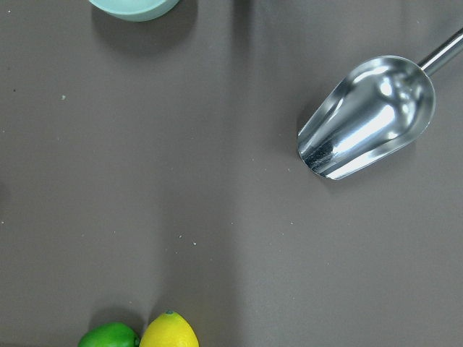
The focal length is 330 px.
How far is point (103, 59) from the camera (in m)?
0.417
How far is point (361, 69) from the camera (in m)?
0.357
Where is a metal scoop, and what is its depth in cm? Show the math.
Pixel: (380, 108)
Opposite edges: (365, 61), (407, 143)
Apparent size = sqrt((407 - 365)^2 + (143 - 61)^2) = 92 px
True size: about 9.8 cm
Depth = focal length * true size / apparent size = 330 * 9.8 / 92 = 35.2 cm
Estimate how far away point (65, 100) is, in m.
0.420
